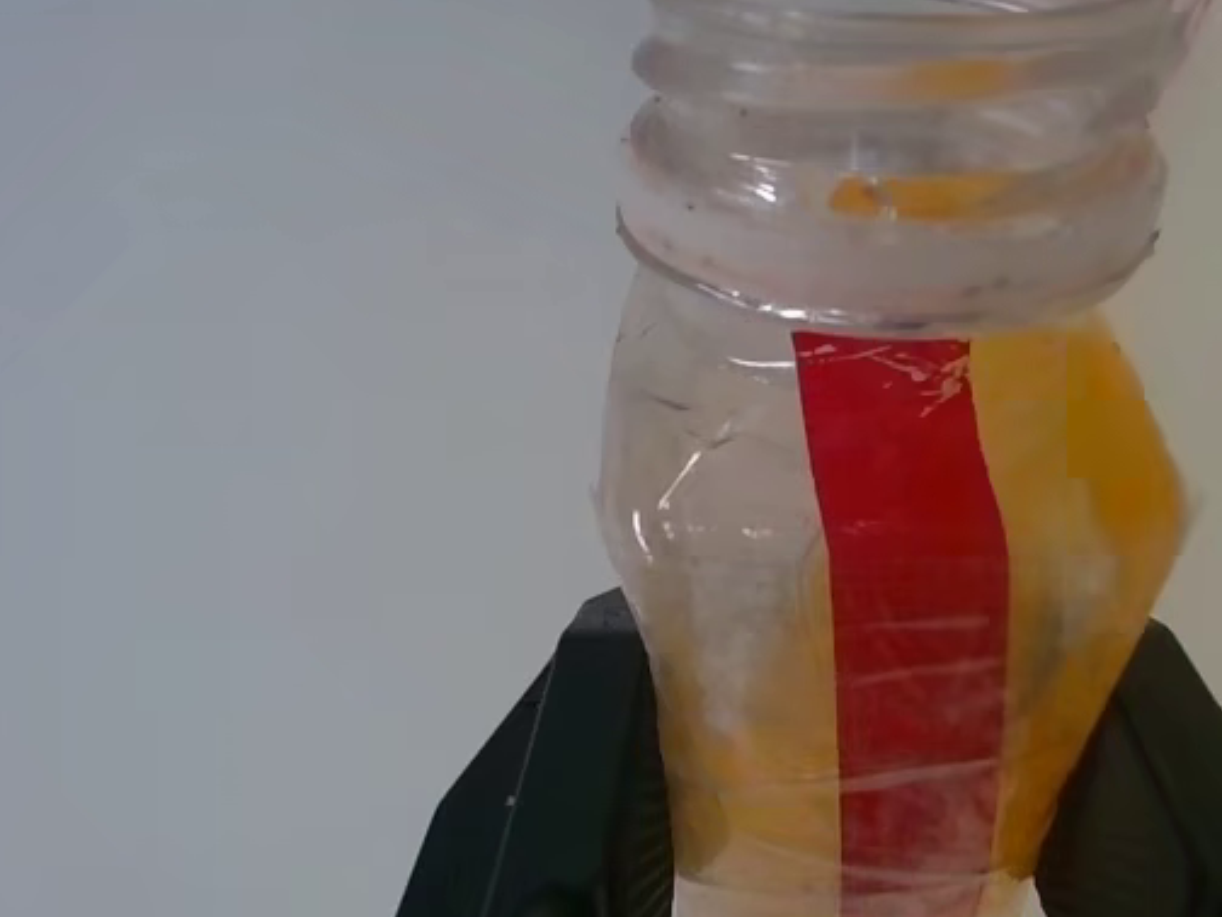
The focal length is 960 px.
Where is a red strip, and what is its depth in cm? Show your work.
Position in the image: (932, 709)
Edges: (838, 717), (1003, 712)
Apparent span = sqrt((1003 - 838)^2 + (717 - 712)^2) = 165 px
Actual span ≈ 1.1 cm
Distance from the camera = focal length * actual span / apparent span = 960 * 1.1 / 165 = 6.4 cm
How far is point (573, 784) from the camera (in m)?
0.062
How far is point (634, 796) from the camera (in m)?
0.065
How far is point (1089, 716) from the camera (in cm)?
6.9
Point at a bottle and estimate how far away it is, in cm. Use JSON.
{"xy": [893, 498], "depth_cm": 7.6}
